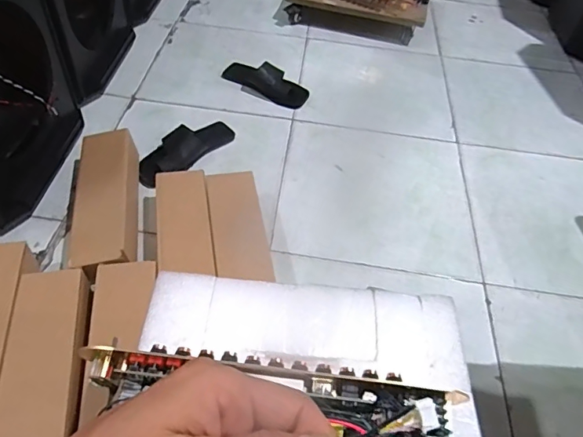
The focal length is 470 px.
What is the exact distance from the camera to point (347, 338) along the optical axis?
1.402ft

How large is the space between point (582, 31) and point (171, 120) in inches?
46.58

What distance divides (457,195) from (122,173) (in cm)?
68.0

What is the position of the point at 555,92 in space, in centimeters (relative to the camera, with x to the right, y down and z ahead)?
(69.8, -33.4, 125.9)

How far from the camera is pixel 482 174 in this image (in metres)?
1.05

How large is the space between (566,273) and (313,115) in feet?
2.06

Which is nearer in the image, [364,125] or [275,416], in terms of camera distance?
[275,416]

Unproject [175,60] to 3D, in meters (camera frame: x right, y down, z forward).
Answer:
(-0.311, -0.423, 1.223)

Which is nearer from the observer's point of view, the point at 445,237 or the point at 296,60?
the point at 445,237

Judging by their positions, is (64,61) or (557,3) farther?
(557,3)

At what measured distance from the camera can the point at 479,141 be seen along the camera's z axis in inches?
44.11

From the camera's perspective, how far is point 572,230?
955 mm

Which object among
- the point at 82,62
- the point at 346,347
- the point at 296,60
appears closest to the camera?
the point at 346,347

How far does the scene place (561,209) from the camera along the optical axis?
0.99 metres

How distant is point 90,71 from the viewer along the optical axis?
1.07 metres

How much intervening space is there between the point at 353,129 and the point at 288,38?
41.9 cm

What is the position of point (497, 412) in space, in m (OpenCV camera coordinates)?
(0.305, 0.287, 0.707)

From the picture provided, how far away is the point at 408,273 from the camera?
862 millimetres

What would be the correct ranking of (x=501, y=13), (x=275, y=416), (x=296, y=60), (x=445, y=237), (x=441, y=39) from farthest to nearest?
(x=501, y=13) > (x=441, y=39) > (x=296, y=60) > (x=445, y=237) > (x=275, y=416)

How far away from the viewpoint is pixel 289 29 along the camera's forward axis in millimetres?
1379

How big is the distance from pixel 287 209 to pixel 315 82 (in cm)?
45.2

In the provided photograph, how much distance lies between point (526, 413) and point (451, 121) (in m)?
0.69

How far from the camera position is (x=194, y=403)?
16.6 centimetres
